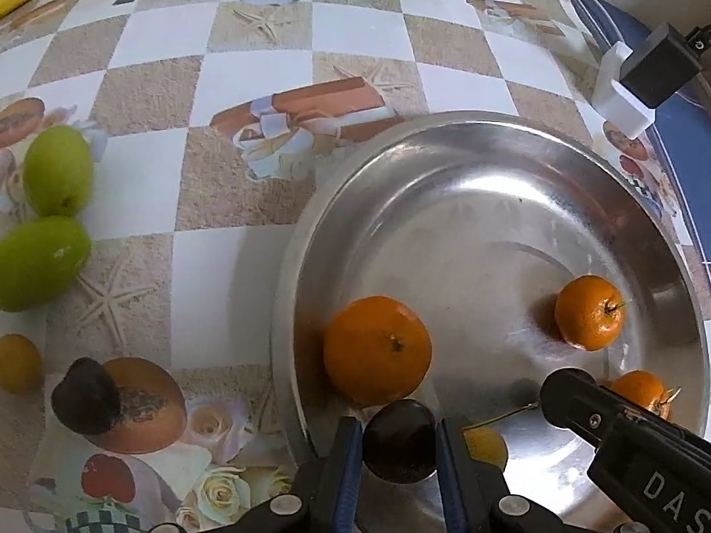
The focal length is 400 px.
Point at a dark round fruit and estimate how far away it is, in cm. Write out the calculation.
Location: (399, 436)
Endpoints: (399, 400), (399, 483)
Size in the image = 483 - 400 = 83 px
Actual size ≈ 2.8 cm
Depth = focal length · actual size / size in the image = 400 · 2.8 / 83 = 13.5 cm
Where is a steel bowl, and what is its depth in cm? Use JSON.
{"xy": [469, 216], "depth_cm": 19.8}
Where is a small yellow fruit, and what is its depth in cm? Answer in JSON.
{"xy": [486, 445], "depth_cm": 15.4}
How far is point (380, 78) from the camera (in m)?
0.211
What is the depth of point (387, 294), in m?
0.177
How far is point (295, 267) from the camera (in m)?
0.137
